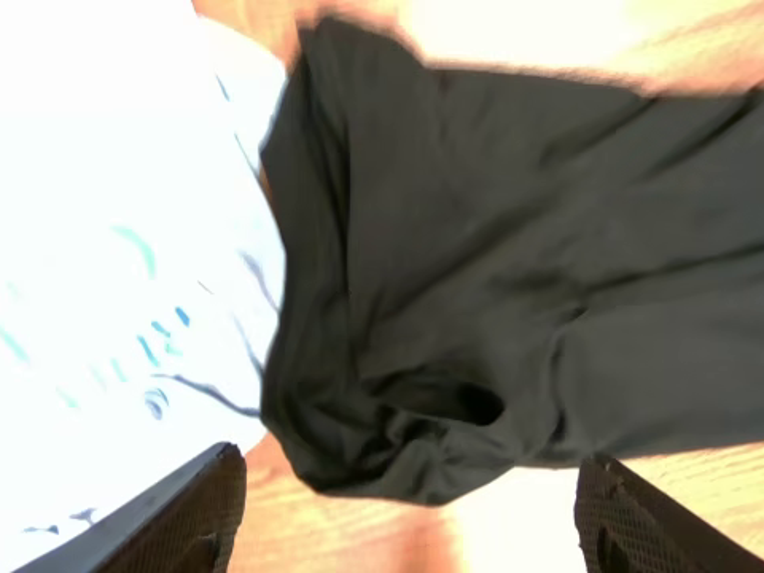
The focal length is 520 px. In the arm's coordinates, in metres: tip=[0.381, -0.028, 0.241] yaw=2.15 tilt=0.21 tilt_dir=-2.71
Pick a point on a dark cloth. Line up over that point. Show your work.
Dark cloth: pixel (605, 268)
Spot straight below the gripper: (401, 246)
Error right in the image ~ 0.137 m
Error up in the image ~ -0.013 m
Image right, in the arm's axes = (cos(yaw), sin(yaw)) = (cos(2.15), sin(2.15)) = (-0.547, 0.837)
Image up, in the arm's axes = (-sin(yaw), cos(yaw)) = (-0.837, -0.547)
Move = error right * image right + error up * image up = 0.137 * (-0.547, 0.837) + (-0.013) * (-0.837, -0.547) = (-0.064, 0.122) m
Goal = tip + move = (0.381, -0.028) + (-0.064, 0.122) = (0.317, 0.094) m
Distance to move = sqrt((-0.064)**2 + 0.122**2) = 0.138 m
Lined up already (within 0.02 m)? 0.138 >= 0.02, so no
